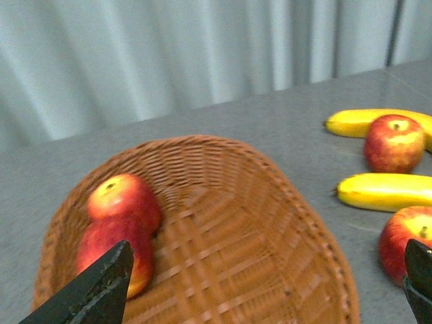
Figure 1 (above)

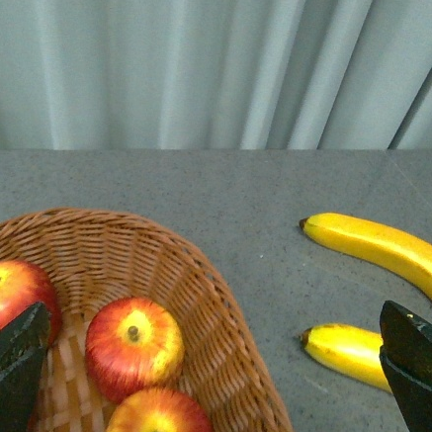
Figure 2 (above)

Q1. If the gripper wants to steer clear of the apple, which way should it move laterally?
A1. right

